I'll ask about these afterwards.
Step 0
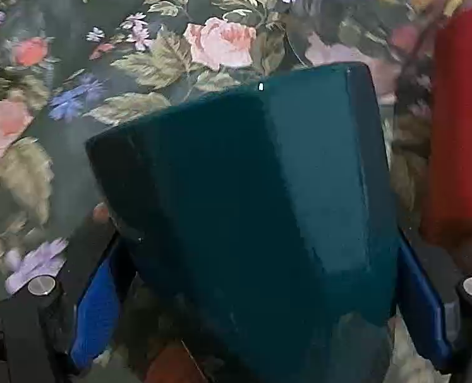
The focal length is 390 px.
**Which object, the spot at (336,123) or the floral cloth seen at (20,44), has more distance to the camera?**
The floral cloth seen at (20,44), by depth.

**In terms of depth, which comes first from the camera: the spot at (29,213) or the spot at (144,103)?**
The spot at (29,213) is nearer the lens.

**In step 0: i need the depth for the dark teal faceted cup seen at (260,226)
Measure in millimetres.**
Its depth is about 70 millimetres.

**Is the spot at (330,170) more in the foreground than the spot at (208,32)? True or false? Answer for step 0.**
true

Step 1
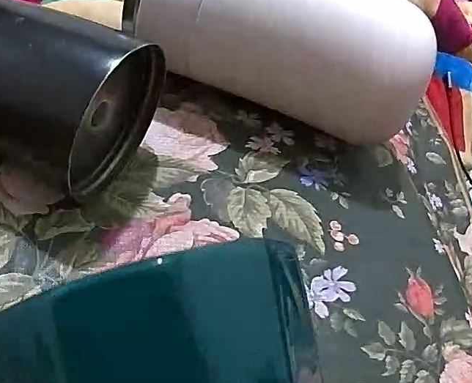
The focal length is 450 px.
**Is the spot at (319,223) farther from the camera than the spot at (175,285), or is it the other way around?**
The spot at (319,223) is more distant.

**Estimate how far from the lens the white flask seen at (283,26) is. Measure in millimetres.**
Roughly 188 millimetres from the viewpoint.

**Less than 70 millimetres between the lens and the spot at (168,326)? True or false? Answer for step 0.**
false

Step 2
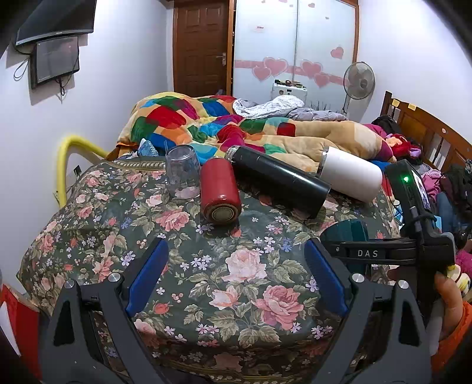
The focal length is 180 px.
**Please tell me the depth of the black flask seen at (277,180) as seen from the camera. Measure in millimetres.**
301 millimetres, roughly.

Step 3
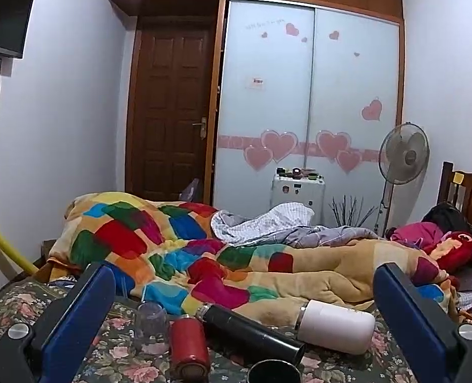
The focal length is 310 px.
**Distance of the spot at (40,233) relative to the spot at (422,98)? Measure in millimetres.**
Around 2859 millimetres, point to point.

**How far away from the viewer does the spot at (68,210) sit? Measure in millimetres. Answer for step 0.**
Close to 141 millimetres.

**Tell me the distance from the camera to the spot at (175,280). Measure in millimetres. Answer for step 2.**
The depth is 216 millimetres.

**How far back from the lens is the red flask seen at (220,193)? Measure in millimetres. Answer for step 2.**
About 263 millimetres.

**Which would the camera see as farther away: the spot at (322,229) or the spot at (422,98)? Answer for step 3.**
I'd go with the spot at (422,98).

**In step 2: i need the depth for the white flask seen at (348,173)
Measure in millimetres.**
Close to 300 millimetres.

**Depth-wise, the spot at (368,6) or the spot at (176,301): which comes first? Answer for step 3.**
Should be the spot at (176,301).

